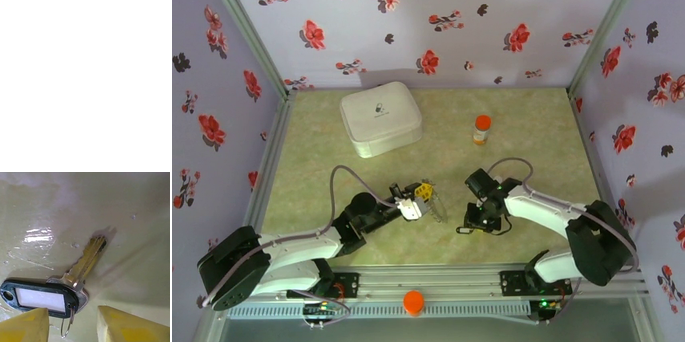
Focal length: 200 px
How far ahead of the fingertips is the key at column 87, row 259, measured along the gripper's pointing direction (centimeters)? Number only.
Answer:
1.0
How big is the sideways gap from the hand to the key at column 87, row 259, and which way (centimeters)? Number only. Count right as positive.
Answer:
0.7
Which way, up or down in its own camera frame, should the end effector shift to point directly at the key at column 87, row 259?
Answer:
up
